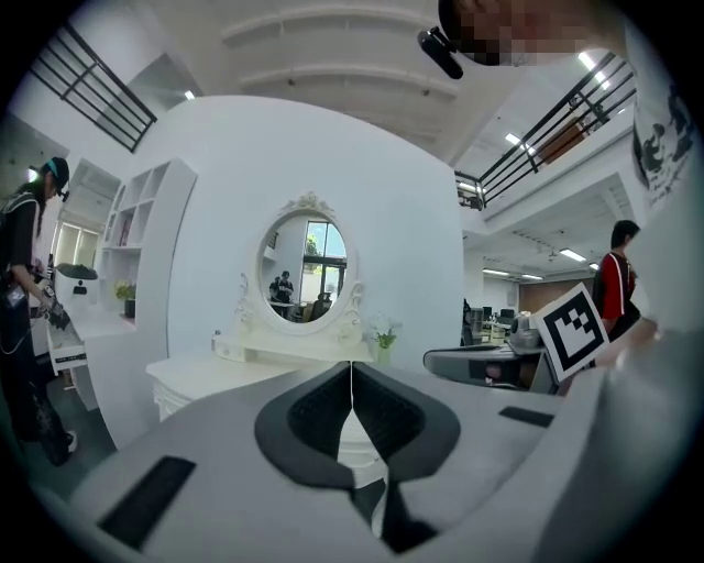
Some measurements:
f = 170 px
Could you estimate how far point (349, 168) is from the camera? approximately 88.2 centimeters
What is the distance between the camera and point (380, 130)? approximately 96.9 centimeters
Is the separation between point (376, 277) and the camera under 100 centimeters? yes
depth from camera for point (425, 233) approximately 88.4 centimeters
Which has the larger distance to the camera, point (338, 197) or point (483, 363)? point (338, 197)
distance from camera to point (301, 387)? approximately 7.0 centimeters
